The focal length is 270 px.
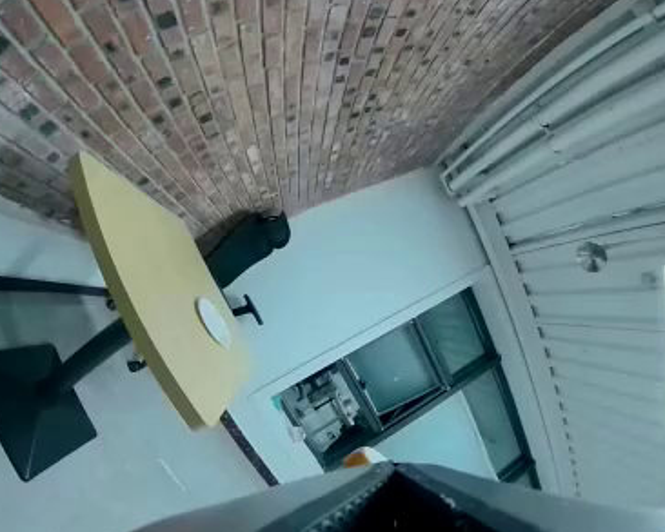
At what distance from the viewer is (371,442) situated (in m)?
2.24

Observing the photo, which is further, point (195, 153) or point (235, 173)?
point (235, 173)

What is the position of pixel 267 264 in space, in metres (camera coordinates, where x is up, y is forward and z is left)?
(0.019, 2.131, 0.488)

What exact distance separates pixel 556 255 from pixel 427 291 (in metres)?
1.16

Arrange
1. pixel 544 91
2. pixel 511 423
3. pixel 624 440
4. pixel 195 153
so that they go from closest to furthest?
pixel 195 153 → pixel 544 91 → pixel 624 440 → pixel 511 423

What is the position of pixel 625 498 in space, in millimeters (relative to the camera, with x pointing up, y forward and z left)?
(-2544, 1240, -3260)

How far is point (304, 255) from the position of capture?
217.8 cm

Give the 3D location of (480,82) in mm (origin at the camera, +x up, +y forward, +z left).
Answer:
(1031, 1253, -724)

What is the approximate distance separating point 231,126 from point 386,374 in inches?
92.92

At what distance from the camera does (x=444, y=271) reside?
2296 millimetres

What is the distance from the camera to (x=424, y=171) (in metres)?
2.46

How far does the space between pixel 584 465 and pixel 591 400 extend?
1.26 meters

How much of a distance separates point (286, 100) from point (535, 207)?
2013 millimetres

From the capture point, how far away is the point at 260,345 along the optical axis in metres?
2.02

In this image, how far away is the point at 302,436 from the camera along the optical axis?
196.4cm

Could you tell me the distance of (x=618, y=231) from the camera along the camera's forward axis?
124.1 centimetres

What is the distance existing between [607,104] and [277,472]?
3298 millimetres

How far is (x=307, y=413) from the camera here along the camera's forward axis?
2.48 meters

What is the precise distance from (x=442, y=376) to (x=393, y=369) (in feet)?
1.65

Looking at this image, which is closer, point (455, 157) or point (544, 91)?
point (544, 91)

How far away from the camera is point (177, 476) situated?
1.14 metres

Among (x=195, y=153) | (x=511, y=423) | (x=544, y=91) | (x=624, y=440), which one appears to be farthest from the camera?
(x=511, y=423)

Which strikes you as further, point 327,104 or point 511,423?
point 511,423
